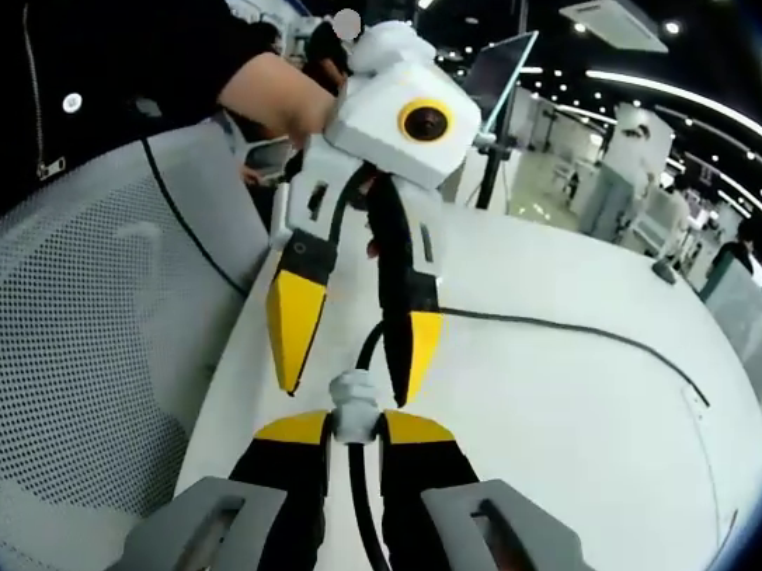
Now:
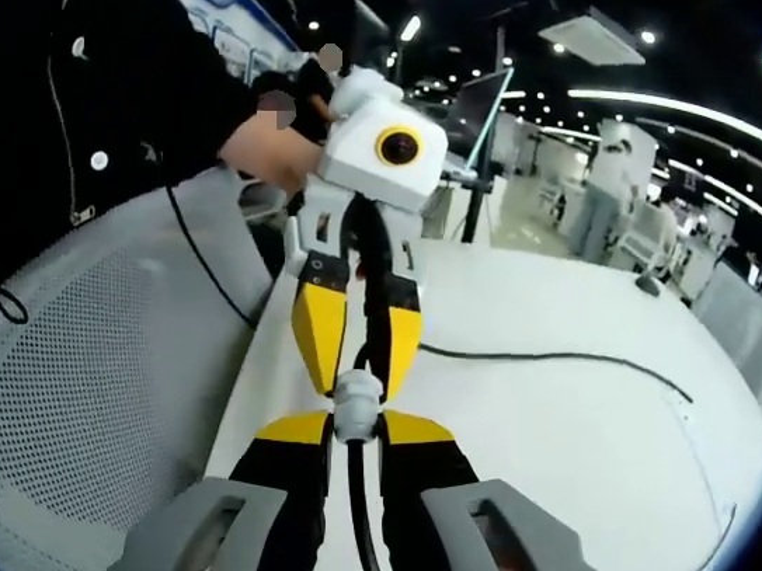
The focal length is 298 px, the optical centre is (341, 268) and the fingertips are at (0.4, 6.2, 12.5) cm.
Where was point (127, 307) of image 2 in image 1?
[99, 273]
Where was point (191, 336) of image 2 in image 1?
[172, 304]
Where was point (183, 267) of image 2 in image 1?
[162, 228]
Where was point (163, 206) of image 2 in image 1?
[139, 163]
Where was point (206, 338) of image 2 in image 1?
[190, 307]
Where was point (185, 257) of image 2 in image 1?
[164, 218]
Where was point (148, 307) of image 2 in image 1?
[126, 273]
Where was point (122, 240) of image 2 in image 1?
[95, 199]
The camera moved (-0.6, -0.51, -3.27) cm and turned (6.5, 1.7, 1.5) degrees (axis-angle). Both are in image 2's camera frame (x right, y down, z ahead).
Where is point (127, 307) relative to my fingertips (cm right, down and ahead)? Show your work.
In image 1: (99, 273)
Lens distortion: too large to triangulate
Depth ≈ 17.5 cm
Right of the camera ≈ -15.7 cm
Down from the camera ≈ 2.9 cm
Offset = (right, down, depth) - fingertips = (-15.7, 2.9, 17.5) - (0.4, 6.2, 12.5) = (-16.1, -3.3, 5.0) cm
Between the fingers? no
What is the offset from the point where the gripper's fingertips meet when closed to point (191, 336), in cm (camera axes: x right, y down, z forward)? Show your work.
In image 1: (172, 304)
Lens distortion: large, but it has little effect on this depth
Corrected for the turn = (172, 304) rotated by (-6.5, -1.7, -1.5) degrees = (158, 345)
Parallax in x = 158 - 191 = -33 px
Pixels from centre = 158 - 341 = -183 px
Depth = (focal length × move right - pixels from centre × move ahead) / parallax = (298 × (-0.6) - (-183) × (-3.27)) / (-33) = (-178.8 - 598.41) / (-33) = -777.21 / (-33) = 23.6 cm
Right of the camera ≈ -13.4 cm
Down from the camera ≈ 6.0 cm
Offset = (right, down, depth) - fingertips = (-13.4, 6.0, 23.6) - (0.4, 6.2, 12.5) = (-13.8, -0.2, 11.1) cm
Between the fingers? no
